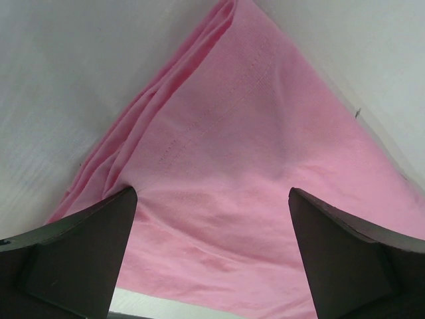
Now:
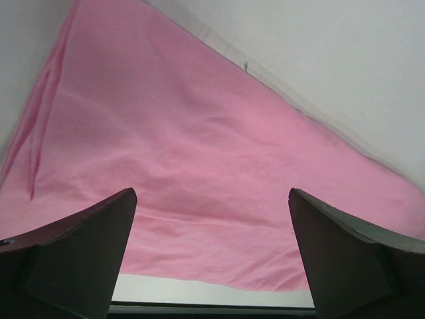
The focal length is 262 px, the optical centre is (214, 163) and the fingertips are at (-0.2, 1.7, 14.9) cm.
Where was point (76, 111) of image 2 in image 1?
[167, 140]
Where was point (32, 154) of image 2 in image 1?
[109, 174]
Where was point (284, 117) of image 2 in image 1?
[380, 175]
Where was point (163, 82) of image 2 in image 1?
[272, 124]
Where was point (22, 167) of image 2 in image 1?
[97, 186]
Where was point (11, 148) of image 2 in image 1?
[87, 165]
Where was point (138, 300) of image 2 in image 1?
out of view
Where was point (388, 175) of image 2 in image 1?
out of view
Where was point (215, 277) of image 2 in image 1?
[245, 312]
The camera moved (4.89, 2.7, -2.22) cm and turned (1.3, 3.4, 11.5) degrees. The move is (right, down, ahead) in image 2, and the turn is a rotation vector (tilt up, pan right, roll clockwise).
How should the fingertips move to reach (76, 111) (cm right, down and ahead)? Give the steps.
Match in image 1: (167, 140)
Lens distortion: small
With the camera's turn undone = (167, 140) rotated by (-1.3, -3.4, -11.5) degrees = (148, 157)
Shift in x = 148 − 76 = 72 px
Pixels from centre = 148 − 214 = -66 px
Depth = (focal length × move right − pixels from centre × move ahead) ÷ shift = (262 × 4.89 − (-66) × (-2.22)) ÷ 72 = (1281.18 − 146.52) ÷ 72 = 1134.66 ÷ 72 = 15.8 cm
Right of the camera = (x − centre x) × depth ÷ focal length = (76 − 214) × 15.8 ÷ 262 = -8.3 cm
Down from the camera = (y − centre y) × depth ÷ focal length = (111 − 163) × 15.8 ÷ 262 = -3.1 cm
From the fingertips = (right, down, depth) − fingertips = (-8.3, -3.1, 15.8) − (-0.2, 1.7, 14.9) = (-8.1, -4.8, 0.9) cm
Between the fingers? no
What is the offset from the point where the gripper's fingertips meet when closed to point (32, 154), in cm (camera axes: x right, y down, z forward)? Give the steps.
Match in image 1: (109, 174)
Lens distortion: small
With the camera's turn undone = (109, 174) rotated by (-1.3, -3.4, -11.5) degrees = (95, 203)
Shift in x = 95 − 32 = 63 px
Pixels from centre = 95 − 214 = -119 px
Depth = (focal length × move right − pixels from centre × move ahead) ÷ shift = (262 × 4.89 − (-119) × (-2.22)) ÷ 63 = (1281.18 − 264.18) ÷ 63 = 1017 ÷ 63 = 16.1 cm
Right of the camera ≈ -11.3 cm
Down from the camera ≈ -0.6 cm
From the fingertips = (right, down, depth) − fingertips = (-11.3, -0.6, 16.1) − (-0.2, 1.7, 14.9) = (-11.1, -2.3, 1.2) cm
Between the fingers? no
